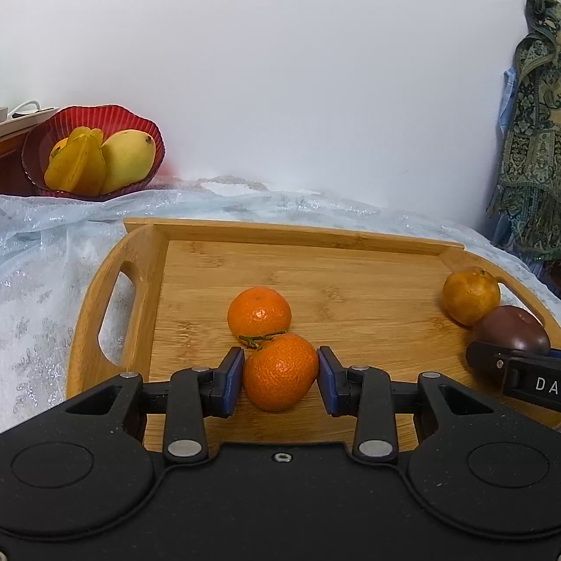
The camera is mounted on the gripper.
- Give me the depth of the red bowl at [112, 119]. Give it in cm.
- 43.6 cm
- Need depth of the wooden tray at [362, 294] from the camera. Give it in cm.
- 26.3 cm
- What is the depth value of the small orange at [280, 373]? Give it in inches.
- 5.0 in
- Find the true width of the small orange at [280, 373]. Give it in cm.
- 3.5 cm
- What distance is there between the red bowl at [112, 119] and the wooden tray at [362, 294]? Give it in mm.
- 469 mm
